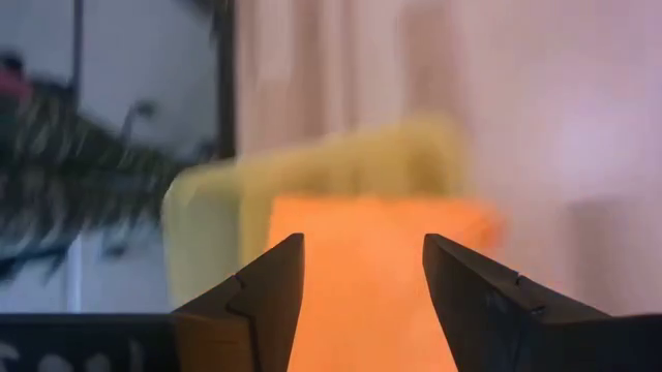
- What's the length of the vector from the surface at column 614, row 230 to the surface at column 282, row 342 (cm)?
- 20.8 centimetres.
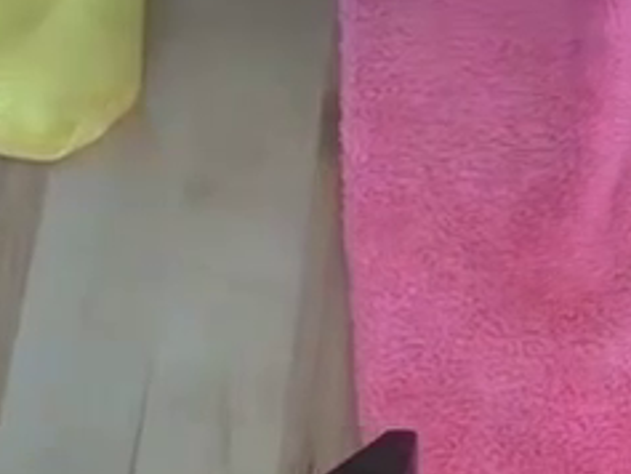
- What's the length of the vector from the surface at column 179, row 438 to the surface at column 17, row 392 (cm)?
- 5.2 centimetres.
